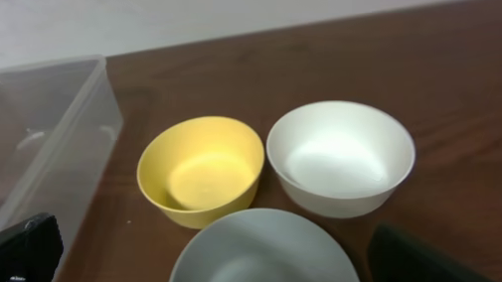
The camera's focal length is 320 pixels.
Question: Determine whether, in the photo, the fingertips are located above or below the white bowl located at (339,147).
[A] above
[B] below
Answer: B

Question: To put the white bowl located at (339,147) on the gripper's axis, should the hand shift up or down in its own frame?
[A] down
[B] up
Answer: A

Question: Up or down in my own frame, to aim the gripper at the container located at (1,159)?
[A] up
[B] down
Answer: B

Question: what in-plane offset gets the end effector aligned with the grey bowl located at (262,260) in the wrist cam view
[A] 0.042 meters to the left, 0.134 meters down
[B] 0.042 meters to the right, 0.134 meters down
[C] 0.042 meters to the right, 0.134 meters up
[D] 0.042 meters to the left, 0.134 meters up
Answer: B

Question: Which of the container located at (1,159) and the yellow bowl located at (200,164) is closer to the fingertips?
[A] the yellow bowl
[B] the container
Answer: A

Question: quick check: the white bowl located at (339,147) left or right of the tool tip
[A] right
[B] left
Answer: A

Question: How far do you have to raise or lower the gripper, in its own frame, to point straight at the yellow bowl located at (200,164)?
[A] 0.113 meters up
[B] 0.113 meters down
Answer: B

